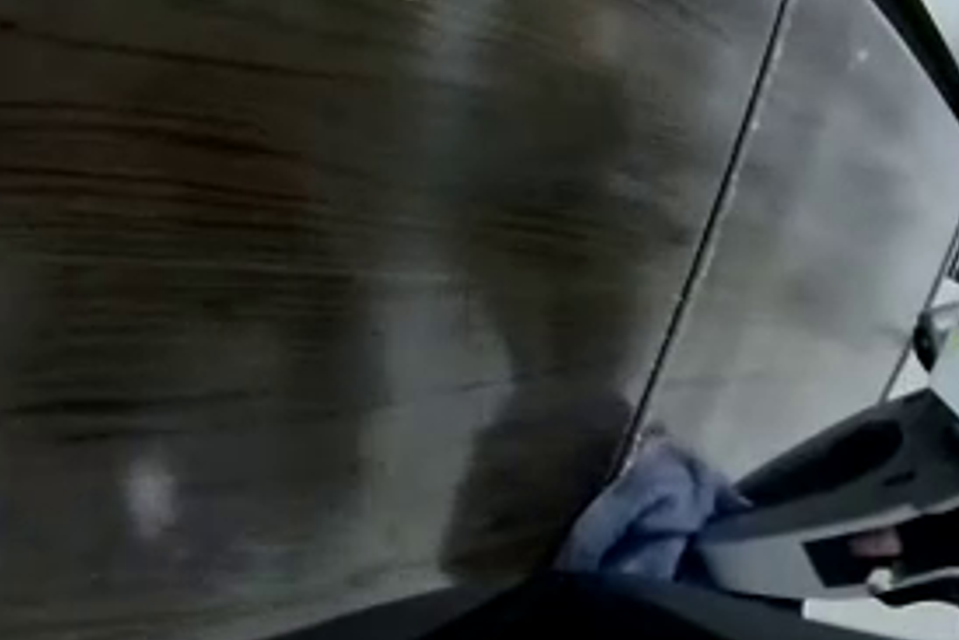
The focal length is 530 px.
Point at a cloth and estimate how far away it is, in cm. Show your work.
Pixel: (649, 505)
Endpoints: (604, 490), (683, 554)
Span in pixels = sqrt((683 - 604)^2 + (554 - 490)^2) = 102 px
True span: about 4.1 cm
Depth = focal length * true span / span in pixels = 530 * 4.1 / 102 = 21.3 cm
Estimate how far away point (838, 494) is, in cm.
16.6
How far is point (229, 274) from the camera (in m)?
0.11
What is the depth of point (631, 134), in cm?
16.4
